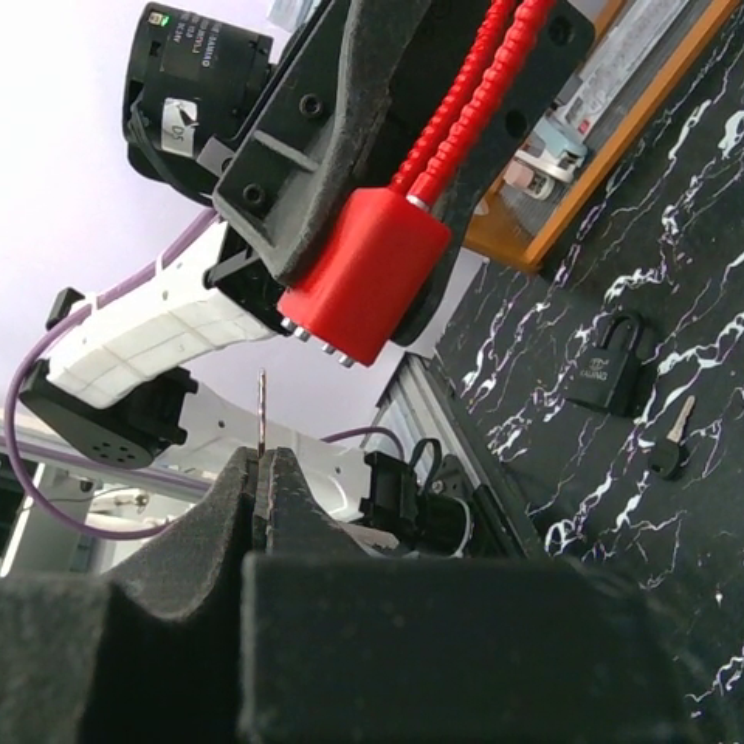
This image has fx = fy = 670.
The small key at (667, 453) appears at a camera distance of 48.5 cm.
Relative to the gripper, the small key at (667, 453) is on the right.
